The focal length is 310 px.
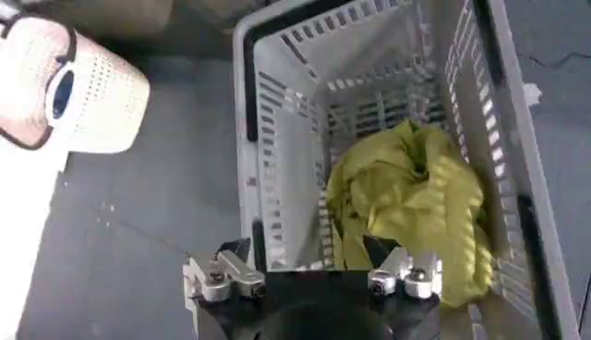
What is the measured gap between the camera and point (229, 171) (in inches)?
25.54
